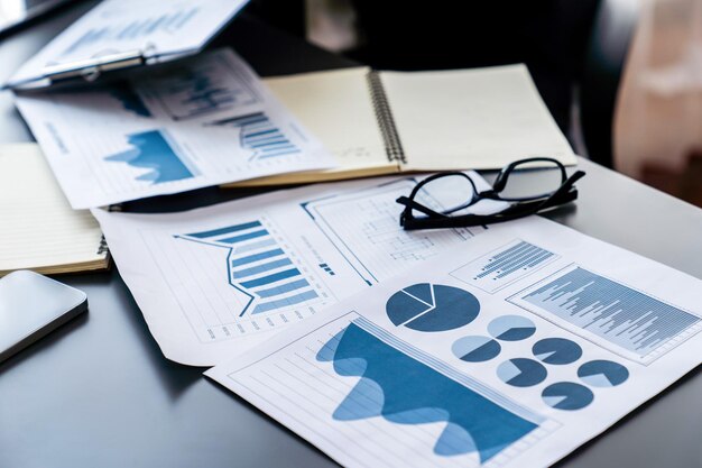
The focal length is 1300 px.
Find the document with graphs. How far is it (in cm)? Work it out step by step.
Pixel: (265, 260)
Opposite edges: (134, 291), (483, 186)
Size in pixels = sqrt((483 - 134)^2 + (291 - 186)^2) = 364 px
True size ≈ 25.9 cm
Depth = focal length * true size / size in pixels = 1300 * 25.9 / 364 = 92.5 cm
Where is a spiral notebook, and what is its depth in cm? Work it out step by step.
Pixel: (418, 121)
Opposite edges: (230, 185), (556, 125)
Size in pixels = sqrt((556 - 230)^2 + (185 - 125)^2) = 331 px
True size ≈ 28.6 cm
Depth = focal length * true size / size in pixels = 1300 * 28.6 / 331 = 112.3 cm
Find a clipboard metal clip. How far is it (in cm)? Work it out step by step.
Pixel: (94, 66)
Opposite edges: (43, 75), (146, 57)
Size in pixels = sqrt((146 - 43)^2 + (75 - 57)^2) = 105 px
True size ≈ 9.3 cm
Depth = focal length * true size / size in pixels = 1300 * 9.3 / 105 = 115.1 cm
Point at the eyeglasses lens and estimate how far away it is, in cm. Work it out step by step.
Pixel: (532, 181)
Opposite edges: (500, 192), (561, 173)
Size in pixels = sqrt((561 - 500)^2 + (192 - 173)^2) = 64 px
True size ≈ 4.9 cm
Depth = focal length * true size / size in pixels = 1300 * 4.9 / 64 = 99.5 cm
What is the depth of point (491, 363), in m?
0.813
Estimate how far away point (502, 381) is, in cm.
80.1
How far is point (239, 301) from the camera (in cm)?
88.1
